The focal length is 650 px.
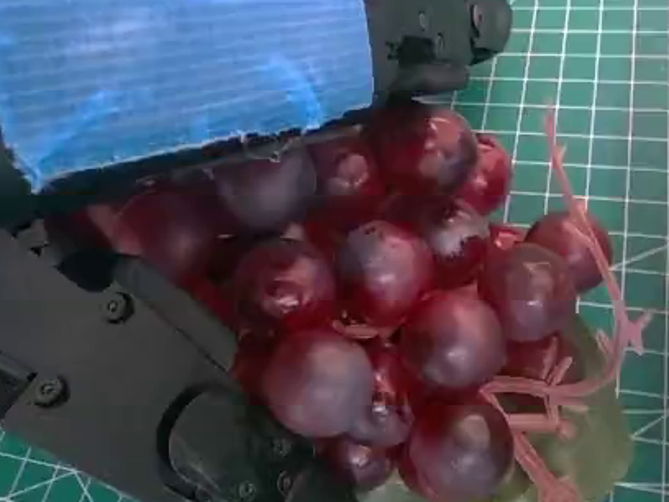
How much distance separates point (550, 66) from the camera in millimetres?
189

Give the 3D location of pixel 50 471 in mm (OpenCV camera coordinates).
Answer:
(-70, 54, 163)

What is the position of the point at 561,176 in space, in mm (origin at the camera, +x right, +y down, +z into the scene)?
(61, -20, 168)

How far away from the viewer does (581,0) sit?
0.658 ft

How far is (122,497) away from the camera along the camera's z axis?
0.155m

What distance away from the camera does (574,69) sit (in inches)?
7.35

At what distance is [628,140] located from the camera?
0.170 metres

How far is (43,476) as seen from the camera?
0.162 meters

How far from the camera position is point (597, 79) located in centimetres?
18.3

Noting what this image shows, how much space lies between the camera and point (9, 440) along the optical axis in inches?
6.66

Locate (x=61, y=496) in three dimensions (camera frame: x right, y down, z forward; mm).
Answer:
(-65, 59, 159)

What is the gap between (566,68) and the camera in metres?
0.188
